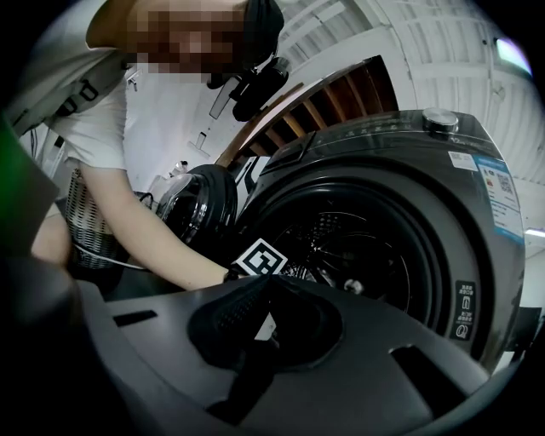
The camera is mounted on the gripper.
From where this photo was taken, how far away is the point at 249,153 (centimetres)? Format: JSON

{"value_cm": 167.7}

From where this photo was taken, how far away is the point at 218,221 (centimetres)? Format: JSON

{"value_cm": 35.5}

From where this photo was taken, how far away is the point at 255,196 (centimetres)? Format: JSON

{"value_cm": 36.9}

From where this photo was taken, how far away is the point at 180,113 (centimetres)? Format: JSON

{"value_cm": 193.2}

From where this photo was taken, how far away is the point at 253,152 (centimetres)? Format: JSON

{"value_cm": 160.8}

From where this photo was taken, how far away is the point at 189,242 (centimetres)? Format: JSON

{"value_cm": 35.0}

